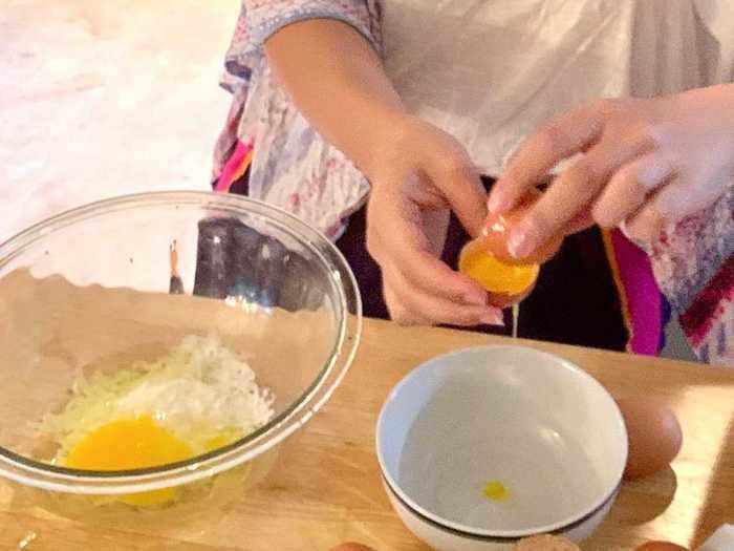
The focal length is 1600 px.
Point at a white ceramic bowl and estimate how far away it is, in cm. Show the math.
Location: (500, 445)
Edges: (379, 451), (626, 447)
Span in pixels = sqrt((626 - 379)^2 + (451 - 447)^2) = 247 px
True span: about 14.0 cm
Depth = focal length * true span / span in pixels = 1600 * 14.0 / 247 = 90.7 cm
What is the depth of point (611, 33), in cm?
104.4
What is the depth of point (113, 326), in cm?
98.0
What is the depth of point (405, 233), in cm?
91.1
